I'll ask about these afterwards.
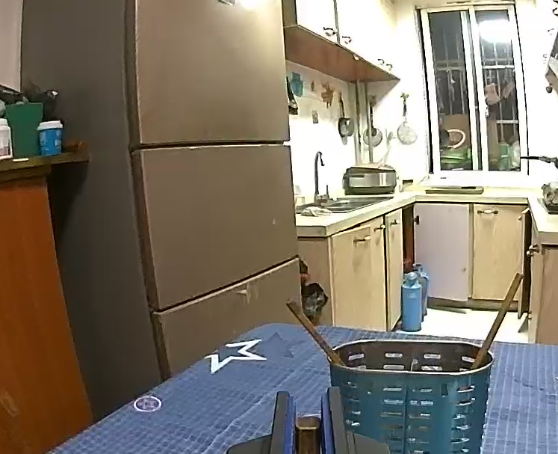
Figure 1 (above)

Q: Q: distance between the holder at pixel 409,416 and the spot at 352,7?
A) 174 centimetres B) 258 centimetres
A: B
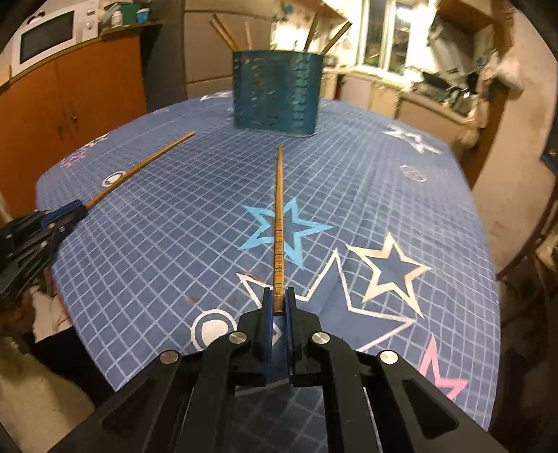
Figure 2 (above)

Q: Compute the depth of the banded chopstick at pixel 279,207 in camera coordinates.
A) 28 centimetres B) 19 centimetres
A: B
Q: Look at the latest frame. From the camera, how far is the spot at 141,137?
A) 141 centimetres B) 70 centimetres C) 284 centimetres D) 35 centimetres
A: D
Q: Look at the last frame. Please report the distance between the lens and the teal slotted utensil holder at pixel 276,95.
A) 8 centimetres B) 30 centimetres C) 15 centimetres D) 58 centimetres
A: B
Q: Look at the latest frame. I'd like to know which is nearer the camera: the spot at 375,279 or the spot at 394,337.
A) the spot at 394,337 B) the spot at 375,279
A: A
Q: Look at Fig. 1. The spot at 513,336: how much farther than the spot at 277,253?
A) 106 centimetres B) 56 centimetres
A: A
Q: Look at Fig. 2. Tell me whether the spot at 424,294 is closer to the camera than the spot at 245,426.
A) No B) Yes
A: A
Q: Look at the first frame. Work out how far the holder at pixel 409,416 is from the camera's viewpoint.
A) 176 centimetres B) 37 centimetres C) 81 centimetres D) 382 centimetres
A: B
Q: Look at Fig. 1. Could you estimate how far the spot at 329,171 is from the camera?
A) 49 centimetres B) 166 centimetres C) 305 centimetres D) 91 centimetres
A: C
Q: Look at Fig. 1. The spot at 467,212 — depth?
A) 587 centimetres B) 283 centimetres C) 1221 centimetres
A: B
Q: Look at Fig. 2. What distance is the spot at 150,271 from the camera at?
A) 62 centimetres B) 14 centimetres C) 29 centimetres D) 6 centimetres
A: B
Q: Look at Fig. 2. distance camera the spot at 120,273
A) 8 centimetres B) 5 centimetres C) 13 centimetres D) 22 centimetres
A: C
